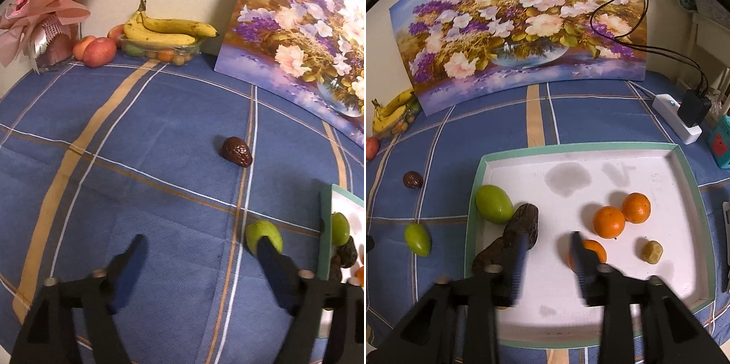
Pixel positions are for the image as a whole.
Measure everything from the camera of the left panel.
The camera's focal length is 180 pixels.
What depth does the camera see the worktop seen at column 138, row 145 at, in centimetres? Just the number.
21.6
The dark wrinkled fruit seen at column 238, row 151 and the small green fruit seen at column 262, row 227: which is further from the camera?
dark wrinkled fruit
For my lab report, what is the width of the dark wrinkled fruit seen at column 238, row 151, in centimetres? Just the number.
4.2
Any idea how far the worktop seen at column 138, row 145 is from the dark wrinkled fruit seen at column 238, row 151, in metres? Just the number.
0.124
